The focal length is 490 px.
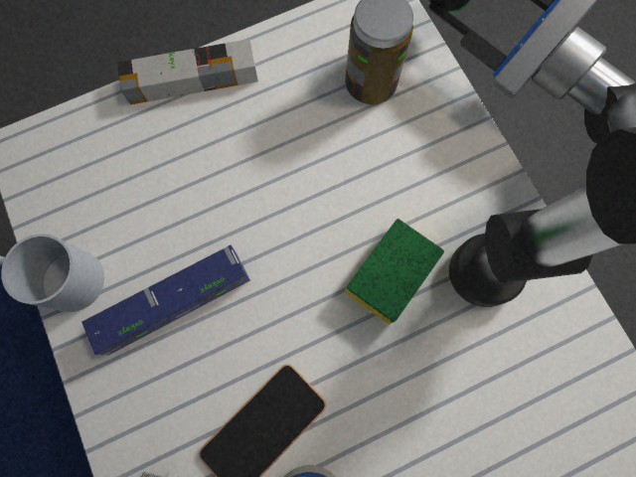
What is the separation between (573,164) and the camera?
1382mm

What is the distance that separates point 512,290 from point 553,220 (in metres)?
0.221

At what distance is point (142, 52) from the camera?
1.468 meters

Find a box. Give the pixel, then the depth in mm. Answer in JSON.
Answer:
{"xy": [165, 301], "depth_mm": 590}

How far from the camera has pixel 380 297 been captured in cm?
59.3

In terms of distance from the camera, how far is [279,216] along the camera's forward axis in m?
0.660

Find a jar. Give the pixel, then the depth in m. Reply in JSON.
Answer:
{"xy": [378, 49], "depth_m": 0.580}

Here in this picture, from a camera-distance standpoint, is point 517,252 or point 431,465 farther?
point 431,465

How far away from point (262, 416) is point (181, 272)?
19.9 cm

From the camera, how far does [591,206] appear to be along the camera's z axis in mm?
326

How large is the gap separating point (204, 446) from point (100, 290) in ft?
0.775

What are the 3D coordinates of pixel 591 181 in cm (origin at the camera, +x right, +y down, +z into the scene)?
(17.7, -3.7, 32.2)

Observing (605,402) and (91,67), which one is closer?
(605,402)

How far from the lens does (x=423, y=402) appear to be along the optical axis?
602 mm

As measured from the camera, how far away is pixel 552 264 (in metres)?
0.450

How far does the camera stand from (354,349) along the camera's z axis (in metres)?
0.617

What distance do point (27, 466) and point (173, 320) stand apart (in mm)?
483

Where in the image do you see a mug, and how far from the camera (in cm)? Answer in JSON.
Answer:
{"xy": [48, 271], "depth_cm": 63.6}

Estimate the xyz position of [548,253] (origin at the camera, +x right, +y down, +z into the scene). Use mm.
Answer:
(198, 13, 428)
